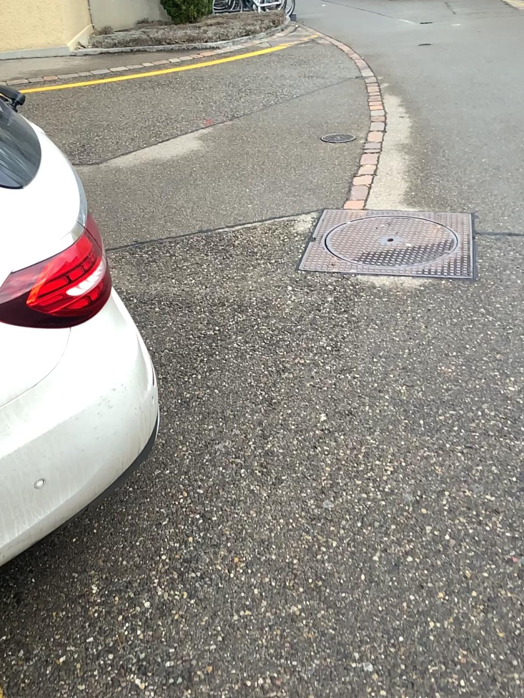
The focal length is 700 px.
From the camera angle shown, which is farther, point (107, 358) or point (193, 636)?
point (193, 636)

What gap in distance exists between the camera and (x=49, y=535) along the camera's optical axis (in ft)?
6.52

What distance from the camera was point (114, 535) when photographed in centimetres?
197

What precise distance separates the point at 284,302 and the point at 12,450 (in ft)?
5.99

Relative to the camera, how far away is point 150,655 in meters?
1.65

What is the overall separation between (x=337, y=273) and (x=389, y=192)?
3.80 feet

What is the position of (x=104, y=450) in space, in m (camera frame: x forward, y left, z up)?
(1.57, 0.36, -0.23)

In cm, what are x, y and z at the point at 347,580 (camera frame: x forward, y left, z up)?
(181, -22, -59)

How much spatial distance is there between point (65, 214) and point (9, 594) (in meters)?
1.02

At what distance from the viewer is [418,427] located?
91.3 inches

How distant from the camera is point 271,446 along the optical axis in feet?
7.43

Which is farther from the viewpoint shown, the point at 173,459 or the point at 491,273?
the point at 491,273

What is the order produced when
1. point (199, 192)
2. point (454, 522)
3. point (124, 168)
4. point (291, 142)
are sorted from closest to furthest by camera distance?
point (454, 522) < point (199, 192) < point (124, 168) < point (291, 142)

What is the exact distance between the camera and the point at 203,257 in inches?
139

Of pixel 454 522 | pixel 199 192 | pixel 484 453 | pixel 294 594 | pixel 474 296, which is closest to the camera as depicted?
pixel 294 594

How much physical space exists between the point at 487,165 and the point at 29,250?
3.84 meters

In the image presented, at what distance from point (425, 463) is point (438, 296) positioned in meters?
1.12

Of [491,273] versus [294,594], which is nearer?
[294,594]

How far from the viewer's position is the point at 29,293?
135 cm

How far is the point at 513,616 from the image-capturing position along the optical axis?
1698mm

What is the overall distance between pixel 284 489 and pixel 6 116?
1278 mm

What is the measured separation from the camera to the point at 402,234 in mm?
3636

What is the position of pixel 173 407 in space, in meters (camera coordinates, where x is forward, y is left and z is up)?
(2.46, 0.31, -0.21)
